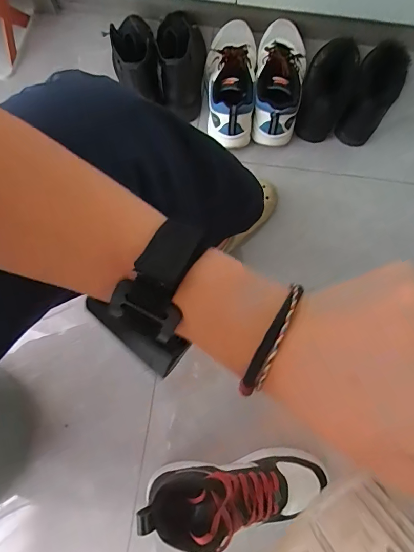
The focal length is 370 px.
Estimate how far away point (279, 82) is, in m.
0.746
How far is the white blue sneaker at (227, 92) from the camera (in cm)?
77.6
